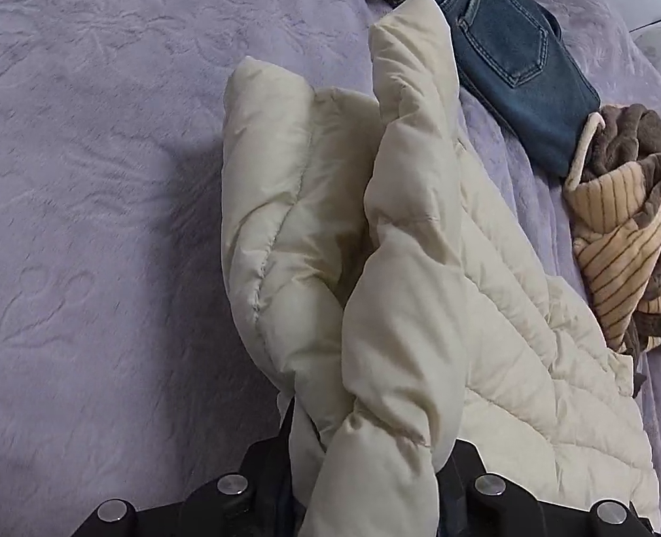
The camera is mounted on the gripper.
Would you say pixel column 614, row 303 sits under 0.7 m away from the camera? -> Yes.
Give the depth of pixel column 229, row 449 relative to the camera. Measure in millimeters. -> Around 164 mm.
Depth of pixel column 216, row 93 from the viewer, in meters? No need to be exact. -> Around 0.20 m.
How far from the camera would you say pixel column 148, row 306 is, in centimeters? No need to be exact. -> Around 16 cm.
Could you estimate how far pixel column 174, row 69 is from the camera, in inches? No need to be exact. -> Around 7 in.
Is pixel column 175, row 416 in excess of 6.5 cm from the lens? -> Yes.
